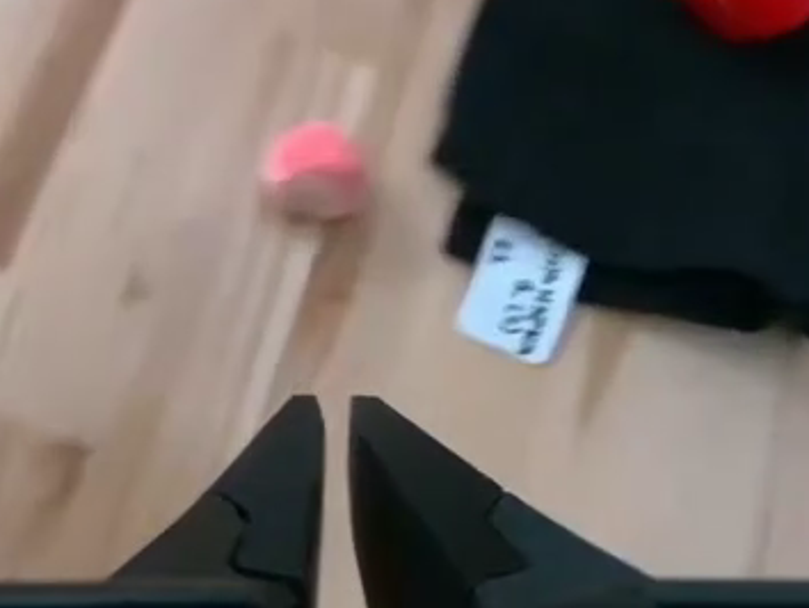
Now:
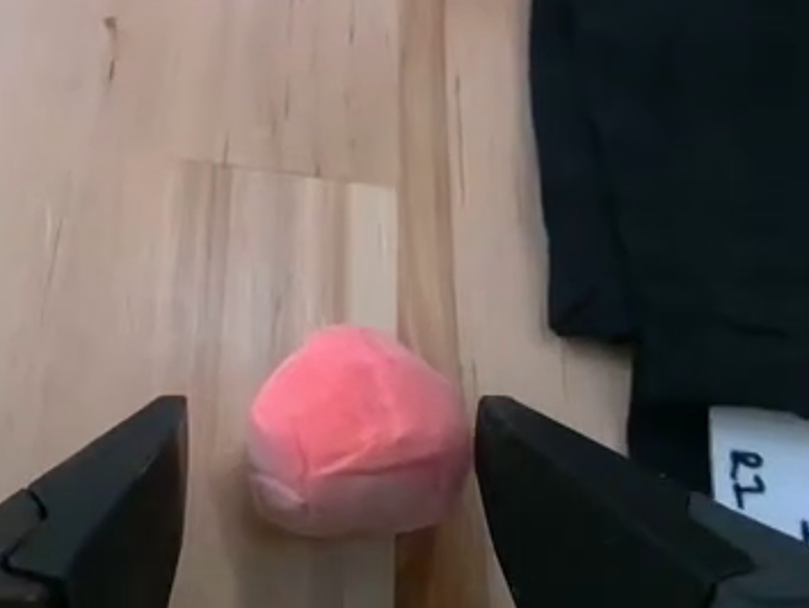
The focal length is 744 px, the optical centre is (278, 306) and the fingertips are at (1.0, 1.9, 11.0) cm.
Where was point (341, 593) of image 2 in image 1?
[291, 245]
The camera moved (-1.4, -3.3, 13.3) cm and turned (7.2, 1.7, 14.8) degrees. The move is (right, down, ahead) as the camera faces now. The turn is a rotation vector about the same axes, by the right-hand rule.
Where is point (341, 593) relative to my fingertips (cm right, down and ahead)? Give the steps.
Match in image 1: (291, 245)
Lens distortion: small
With the camera's turn undone = (291, 245) rotated by (-7.2, -1.7, -14.8) degrees = (265, 339)
Disparity in y = 339 - 593 = -254 px
Pixels from centre = 339 - 306 = 33 px
Depth = (focal length * move down - pixels from centre * move ahead) / disparity = (744 * (-3.3) - 33 * 13.3) / (-254) = (-2455.2 - 438.9) / (-254) = -2894.1 / (-254) = 11.4 cm
Right of the camera = (x - centre x) * depth / focal length = (341 - 278) * 11.4 / 744 = 1.0 cm
Down from the camera = (y - centre y) * depth / focal length = (593 - 306) * 11.4 / 744 = 4.4 cm
Offset = (right, down, depth) - fingertips = (1.0, 4.4, 11.4) - (1.0, 1.9, 11.0) = (0.0, 2.5, 0.4) cm
If I closed now, would that point be between the fingertips? no
